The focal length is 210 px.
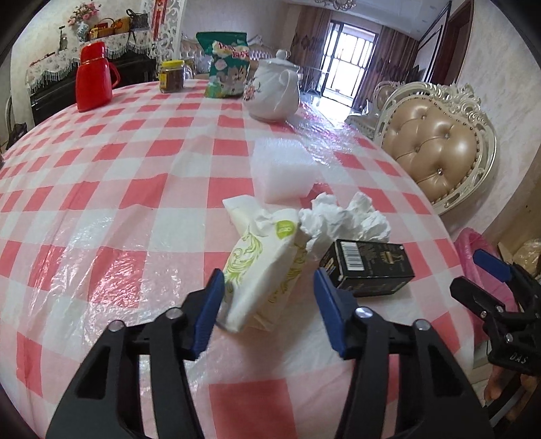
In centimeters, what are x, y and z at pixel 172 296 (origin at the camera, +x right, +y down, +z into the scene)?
(-7.9, 6.0, 14.7)

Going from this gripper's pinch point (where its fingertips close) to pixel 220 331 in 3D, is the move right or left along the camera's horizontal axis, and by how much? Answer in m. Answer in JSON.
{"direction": "left", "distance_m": 0.037}

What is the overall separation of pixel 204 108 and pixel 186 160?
0.248m

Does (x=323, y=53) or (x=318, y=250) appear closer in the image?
(x=318, y=250)

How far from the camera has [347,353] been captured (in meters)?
0.061

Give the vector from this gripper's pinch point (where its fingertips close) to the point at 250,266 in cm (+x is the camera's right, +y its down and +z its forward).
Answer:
(-1.1, -1.0, -1.6)

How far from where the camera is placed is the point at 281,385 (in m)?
0.116

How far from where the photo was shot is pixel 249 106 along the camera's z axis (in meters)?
0.406

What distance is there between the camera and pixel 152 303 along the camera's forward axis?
139mm

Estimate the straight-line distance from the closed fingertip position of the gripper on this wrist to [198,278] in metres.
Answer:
0.070

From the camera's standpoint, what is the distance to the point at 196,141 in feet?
1.036

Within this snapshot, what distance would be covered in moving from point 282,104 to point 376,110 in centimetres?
250.6

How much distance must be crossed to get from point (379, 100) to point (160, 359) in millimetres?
2869

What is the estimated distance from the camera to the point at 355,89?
4.233 metres

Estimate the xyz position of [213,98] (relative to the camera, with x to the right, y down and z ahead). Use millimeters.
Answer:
(-161, -356, 505)

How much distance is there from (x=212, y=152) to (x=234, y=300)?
0.828ft

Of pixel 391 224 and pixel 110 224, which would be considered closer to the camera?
pixel 110 224

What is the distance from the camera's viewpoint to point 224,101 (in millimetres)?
492

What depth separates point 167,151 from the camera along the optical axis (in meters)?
0.285

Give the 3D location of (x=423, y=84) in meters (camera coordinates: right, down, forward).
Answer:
(0.609, -0.548, 0.514)

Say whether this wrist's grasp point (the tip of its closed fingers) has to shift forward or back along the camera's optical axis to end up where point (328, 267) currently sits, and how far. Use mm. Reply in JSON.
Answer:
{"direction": "forward", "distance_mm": 42}

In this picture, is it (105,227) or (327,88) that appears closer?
(105,227)

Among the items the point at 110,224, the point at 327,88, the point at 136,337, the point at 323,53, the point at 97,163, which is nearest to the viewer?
the point at 136,337

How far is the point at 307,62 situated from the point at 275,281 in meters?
5.922

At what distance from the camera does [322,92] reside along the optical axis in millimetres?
4628

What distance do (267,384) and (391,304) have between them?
14.3 cm

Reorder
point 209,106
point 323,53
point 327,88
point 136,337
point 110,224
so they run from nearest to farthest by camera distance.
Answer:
point 136,337, point 110,224, point 209,106, point 323,53, point 327,88
